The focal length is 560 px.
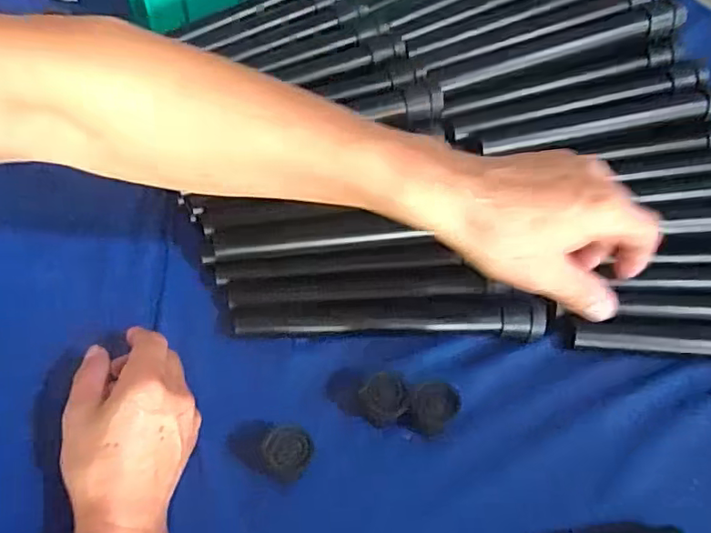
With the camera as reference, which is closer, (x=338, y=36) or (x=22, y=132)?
(x=22, y=132)

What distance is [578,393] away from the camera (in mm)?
435

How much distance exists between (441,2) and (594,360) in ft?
1.301

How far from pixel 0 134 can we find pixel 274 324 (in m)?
0.226

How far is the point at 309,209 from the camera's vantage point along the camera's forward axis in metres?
0.484

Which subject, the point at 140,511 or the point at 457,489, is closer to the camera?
the point at 140,511

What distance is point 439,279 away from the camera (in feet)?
1.567

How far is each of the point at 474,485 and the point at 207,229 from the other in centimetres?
29.8

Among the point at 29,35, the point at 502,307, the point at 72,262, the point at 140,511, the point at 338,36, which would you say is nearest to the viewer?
the point at 29,35

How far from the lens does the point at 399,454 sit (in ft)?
1.307

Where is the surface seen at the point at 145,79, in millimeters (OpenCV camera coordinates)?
(-108, -94, 298)

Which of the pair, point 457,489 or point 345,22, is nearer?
point 457,489

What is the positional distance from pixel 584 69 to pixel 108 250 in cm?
47.7

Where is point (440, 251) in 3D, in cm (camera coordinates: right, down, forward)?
(7.4, -1.1, 50.2)

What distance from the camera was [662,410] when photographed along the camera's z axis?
430 mm

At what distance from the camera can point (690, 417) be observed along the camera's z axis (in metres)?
0.429

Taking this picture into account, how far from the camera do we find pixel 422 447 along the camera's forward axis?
0.401m

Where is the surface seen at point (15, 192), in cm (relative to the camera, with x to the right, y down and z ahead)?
(-30.8, -6.5, 50.8)

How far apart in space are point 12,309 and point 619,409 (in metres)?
0.514

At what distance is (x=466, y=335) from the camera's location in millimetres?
461

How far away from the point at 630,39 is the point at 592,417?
0.366m

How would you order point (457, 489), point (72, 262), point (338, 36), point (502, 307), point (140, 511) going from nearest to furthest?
point (140, 511)
point (457, 489)
point (502, 307)
point (72, 262)
point (338, 36)

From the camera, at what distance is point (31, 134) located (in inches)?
11.63
